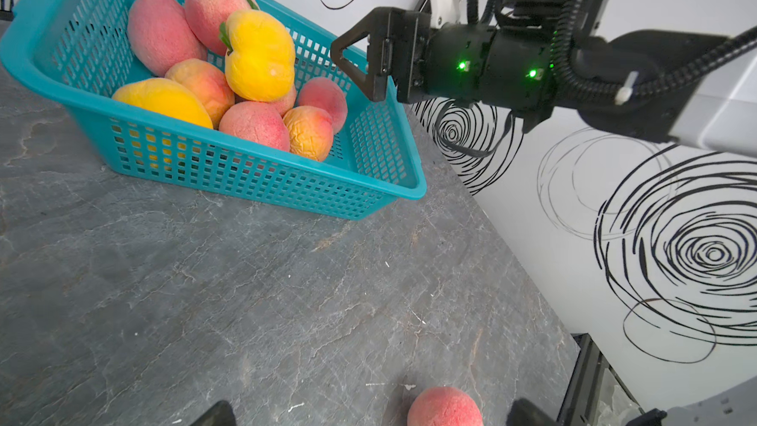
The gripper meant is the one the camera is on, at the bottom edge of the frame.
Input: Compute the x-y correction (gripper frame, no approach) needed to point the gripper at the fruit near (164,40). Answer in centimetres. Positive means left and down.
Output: 21.8, -13.6
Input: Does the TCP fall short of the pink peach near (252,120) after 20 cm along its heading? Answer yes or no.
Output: yes
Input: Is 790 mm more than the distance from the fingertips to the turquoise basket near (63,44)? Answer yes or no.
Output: yes
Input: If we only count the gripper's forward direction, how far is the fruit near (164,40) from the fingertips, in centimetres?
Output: 30.1
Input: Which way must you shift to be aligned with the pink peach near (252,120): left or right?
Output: left
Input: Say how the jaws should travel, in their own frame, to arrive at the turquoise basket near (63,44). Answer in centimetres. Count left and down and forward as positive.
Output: 22.8, -12.0, 19.3
